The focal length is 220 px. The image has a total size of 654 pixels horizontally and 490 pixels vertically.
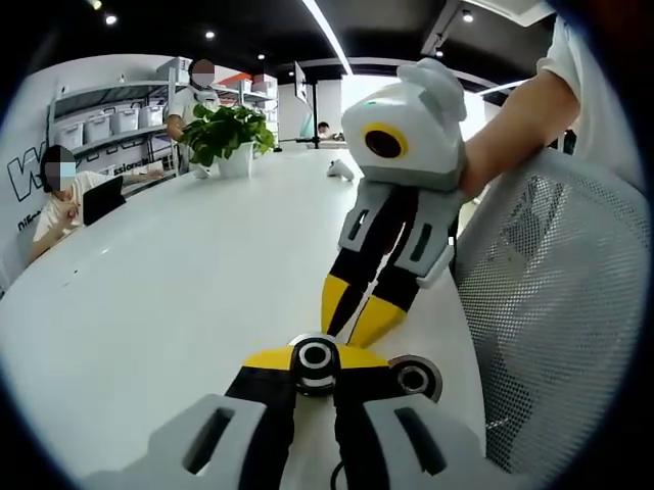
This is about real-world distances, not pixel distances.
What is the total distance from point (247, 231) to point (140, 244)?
0.218 m

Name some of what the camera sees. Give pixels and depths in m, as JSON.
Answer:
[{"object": "wheel", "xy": [315, 357], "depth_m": 0.127}]

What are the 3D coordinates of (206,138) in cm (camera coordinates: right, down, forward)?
(-40.4, -38.2, 60.3)

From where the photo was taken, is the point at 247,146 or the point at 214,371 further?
the point at 247,146

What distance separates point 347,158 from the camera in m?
1.111

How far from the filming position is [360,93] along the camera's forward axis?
14.698 feet

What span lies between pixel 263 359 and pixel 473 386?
0.478 ft

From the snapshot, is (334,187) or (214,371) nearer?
(214,371)

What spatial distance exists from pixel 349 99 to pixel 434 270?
5.951 meters

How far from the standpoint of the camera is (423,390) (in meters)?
0.094

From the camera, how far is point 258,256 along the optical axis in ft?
0.840

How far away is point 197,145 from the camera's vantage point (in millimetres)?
615

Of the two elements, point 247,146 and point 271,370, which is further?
point 247,146

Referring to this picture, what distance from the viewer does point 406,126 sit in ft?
0.310

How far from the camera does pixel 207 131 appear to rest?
58.5 cm

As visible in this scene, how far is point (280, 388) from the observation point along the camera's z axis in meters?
0.067

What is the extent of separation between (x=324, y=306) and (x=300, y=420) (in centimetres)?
8.3

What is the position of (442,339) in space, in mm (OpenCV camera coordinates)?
(98, 75, 145)
